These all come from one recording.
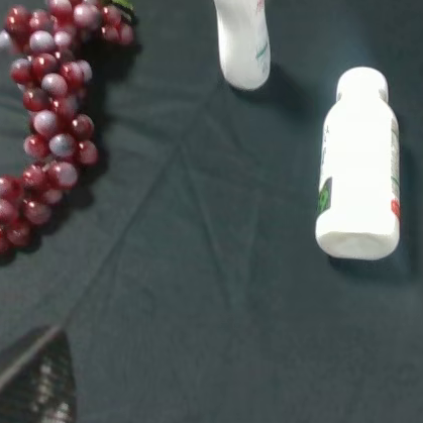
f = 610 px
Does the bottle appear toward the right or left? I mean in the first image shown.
Right

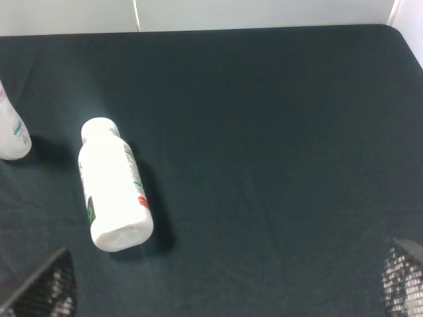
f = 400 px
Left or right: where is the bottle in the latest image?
Left

